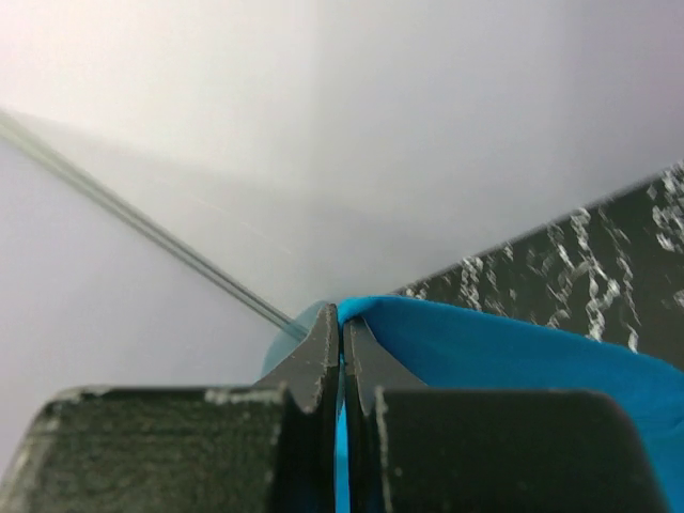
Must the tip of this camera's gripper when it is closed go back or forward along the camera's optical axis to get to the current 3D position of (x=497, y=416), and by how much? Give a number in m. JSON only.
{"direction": "back", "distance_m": 0.117}

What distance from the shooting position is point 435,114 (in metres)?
0.644

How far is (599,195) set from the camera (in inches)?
27.03

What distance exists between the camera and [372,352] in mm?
99

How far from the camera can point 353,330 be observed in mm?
116

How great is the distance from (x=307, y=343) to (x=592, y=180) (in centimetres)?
71.2

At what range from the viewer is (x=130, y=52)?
2.229 feet

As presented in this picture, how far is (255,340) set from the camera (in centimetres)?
109.3

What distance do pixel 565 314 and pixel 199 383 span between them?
767mm

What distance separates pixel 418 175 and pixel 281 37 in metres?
0.310

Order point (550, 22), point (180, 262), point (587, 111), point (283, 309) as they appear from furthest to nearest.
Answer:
point (283, 309)
point (180, 262)
point (587, 111)
point (550, 22)

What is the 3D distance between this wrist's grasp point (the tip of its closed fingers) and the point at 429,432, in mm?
118

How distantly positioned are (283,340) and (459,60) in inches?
31.75

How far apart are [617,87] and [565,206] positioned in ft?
0.696

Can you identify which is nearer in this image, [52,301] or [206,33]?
[206,33]

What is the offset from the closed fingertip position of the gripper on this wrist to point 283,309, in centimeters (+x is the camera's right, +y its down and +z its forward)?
(-16.9, 11.3, 99.8)

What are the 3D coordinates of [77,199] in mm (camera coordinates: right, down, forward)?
(-594, -137, 916)

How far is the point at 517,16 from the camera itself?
525mm

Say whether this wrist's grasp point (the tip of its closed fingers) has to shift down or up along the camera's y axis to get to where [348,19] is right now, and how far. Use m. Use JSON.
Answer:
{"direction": "up", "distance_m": 0.351}

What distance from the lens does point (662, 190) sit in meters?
0.612

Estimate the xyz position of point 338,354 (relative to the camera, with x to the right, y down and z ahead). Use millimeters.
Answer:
(-2, 22, 101)

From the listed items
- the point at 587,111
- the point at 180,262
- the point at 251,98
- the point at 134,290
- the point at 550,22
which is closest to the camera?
the point at 550,22

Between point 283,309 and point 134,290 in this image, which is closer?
point 134,290

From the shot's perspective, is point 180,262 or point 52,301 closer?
point 52,301

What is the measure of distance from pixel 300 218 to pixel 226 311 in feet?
1.173

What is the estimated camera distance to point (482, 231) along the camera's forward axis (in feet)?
2.618

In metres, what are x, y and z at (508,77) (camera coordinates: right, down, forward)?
(0.227, -0.257, 0.581)
